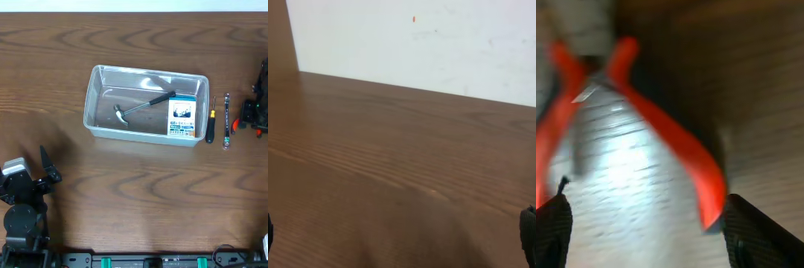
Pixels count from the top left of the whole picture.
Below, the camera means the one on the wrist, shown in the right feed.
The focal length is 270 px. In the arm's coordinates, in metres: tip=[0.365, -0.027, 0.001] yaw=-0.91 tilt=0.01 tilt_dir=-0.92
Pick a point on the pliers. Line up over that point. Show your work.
Pliers: at (668, 143)
Spot straight below the gripper: (645, 192)
Error right in the image ≈ 0.007 m
Error up in the image ≈ 0.029 m
Image right, in the arm's axes = (cos(yaw), sin(yaw)) = (cos(-0.91), sin(-0.91)) = (0.614, -0.790)
Image up, in the arm's axes = (-sin(yaw), cos(yaw)) = (0.790, 0.614)
Move = error right · image right + error up · image up = 0.007 · (0.614, -0.790) + 0.029 · (0.790, 0.614) = (0.027, 0.012) m
Goal = tip + move = (0.365, -0.027) + (0.027, 0.012) = (0.392, -0.015) m
Distance to move = √(0.027² + 0.012²) = 0.030 m
Lined up before the move (within 0.02 m)? 0.030 ≥ 0.02, so no
